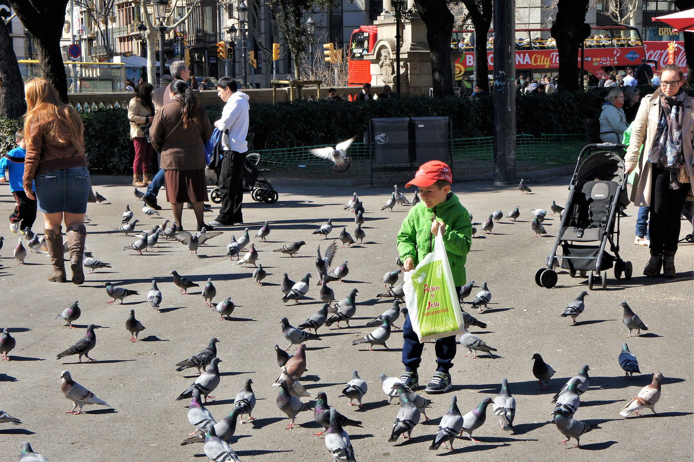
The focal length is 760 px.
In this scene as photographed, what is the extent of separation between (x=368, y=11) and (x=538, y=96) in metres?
39.1

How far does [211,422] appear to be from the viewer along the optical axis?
13.8 feet

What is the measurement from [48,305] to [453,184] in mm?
9488

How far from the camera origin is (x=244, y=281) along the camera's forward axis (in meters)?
8.18

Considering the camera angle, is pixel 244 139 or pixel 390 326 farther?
pixel 244 139

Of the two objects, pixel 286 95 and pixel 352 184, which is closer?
pixel 352 184

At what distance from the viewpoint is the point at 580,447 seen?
13.7ft

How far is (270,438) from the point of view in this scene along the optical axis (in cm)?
439

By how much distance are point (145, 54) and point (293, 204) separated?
65.8m

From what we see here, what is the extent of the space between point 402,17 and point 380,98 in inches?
347

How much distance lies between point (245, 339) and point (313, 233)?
4.28 m

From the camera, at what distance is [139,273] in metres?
8.52

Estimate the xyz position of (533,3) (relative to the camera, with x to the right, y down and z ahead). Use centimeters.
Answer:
(1160, -1421, 4747)

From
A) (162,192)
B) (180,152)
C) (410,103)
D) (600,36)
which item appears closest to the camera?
(180,152)

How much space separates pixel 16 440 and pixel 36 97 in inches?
161

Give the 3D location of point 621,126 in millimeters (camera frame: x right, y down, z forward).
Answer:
(4137, -1578, 11484)

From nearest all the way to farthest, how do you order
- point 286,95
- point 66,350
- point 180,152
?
point 66,350 → point 180,152 → point 286,95

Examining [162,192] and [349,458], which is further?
[162,192]

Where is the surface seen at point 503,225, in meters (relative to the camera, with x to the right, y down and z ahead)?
(2.29, -0.08, 11.14)

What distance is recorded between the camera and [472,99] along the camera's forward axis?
61.4ft

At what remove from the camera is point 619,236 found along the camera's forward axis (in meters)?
8.95

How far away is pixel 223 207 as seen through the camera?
35.3 feet

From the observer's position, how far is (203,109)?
992cm
